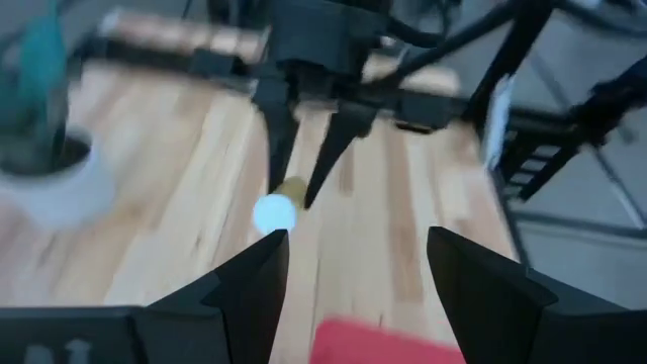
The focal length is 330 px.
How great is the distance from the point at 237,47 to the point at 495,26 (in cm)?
49.3

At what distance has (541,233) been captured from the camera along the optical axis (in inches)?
62.37

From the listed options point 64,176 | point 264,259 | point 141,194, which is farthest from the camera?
point 141,194

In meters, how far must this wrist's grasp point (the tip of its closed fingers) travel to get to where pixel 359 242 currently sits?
0.327

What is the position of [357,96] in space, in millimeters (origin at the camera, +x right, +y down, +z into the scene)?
(22, -64, 235)

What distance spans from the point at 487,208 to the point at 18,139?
573 mm

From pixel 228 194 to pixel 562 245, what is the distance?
171.0 cm

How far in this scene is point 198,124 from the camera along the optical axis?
0.524 meters

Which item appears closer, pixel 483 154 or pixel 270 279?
pixel 270 279

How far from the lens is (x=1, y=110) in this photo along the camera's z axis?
0.288 m

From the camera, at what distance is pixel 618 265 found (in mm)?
1533

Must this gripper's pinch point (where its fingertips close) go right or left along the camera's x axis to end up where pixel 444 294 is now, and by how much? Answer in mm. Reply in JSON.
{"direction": "right", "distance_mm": 24}

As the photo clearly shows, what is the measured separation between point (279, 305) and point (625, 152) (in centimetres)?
290.1

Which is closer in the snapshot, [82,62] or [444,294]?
[444,294]

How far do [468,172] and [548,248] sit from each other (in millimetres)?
1306

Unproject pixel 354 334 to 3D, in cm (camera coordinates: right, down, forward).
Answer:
(2.8, 15.1, 33.0)

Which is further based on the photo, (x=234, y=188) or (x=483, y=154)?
(x=483, y=154)

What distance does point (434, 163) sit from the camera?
0.554 m

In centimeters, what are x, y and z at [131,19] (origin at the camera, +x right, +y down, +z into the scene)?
(-41.8, -35.5, 69.6)

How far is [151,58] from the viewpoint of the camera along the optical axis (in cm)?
59.9

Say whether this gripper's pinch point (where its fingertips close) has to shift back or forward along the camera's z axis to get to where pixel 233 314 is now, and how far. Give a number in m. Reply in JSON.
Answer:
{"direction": "back", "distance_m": 0.047}

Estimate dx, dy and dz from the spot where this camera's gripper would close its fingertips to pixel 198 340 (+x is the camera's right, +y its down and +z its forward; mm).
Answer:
(-30, 5, -60)

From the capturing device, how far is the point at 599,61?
2.846m

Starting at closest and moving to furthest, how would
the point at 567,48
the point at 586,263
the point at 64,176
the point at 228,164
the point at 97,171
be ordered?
the point at 64,176, the point at 97,171, the point at 228,164, the point at 586,263, the point at 567,48

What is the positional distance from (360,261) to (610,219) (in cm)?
197.7

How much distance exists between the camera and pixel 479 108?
2.019ft

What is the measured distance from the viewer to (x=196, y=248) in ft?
1.277
